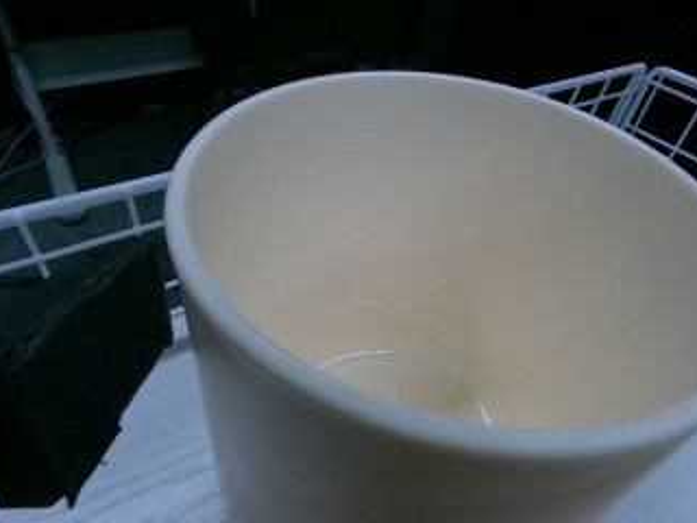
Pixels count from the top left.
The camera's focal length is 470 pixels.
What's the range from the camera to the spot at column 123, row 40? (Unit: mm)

Its depth is about 1586 mm.

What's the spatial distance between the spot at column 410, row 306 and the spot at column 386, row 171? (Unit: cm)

I get 4.8 cm.

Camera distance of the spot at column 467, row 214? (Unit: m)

0.138 m, roughly.

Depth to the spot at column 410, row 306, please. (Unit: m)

Its depth is about 0.156 m.

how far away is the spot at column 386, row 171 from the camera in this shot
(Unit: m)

The depth is 0.132 m.

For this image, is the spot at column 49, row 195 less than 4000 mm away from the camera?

yes

